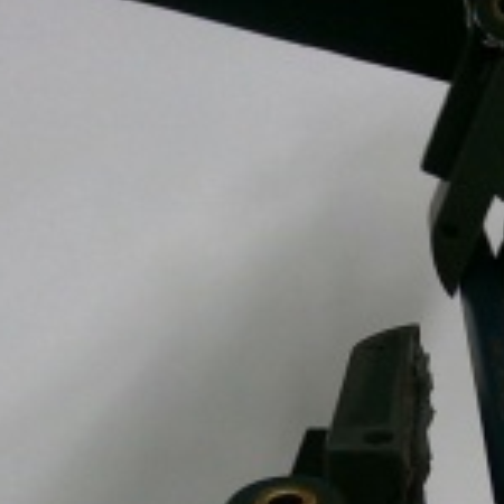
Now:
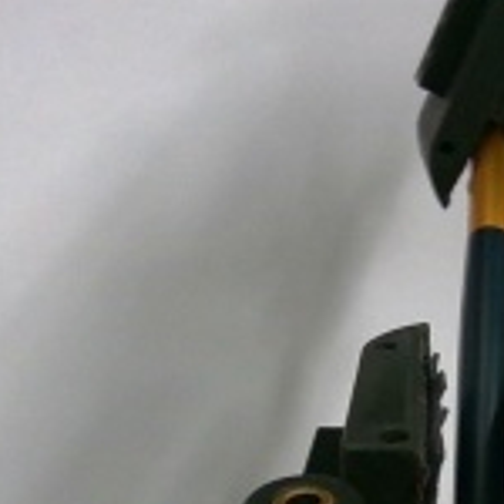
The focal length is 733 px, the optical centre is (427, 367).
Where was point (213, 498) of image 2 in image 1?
out of view
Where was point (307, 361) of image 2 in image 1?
hidden
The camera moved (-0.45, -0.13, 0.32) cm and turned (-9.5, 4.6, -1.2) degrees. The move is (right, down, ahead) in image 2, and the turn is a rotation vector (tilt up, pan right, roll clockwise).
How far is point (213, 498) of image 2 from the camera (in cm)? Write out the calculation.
Same point in image 1: out of view, so can't triangulate
Depth by eye ≈ 20.5 cm
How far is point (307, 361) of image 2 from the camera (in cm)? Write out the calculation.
Same point in image 1: hidden, so can't triangulate
Depth by eye ≈ 24.1 cm
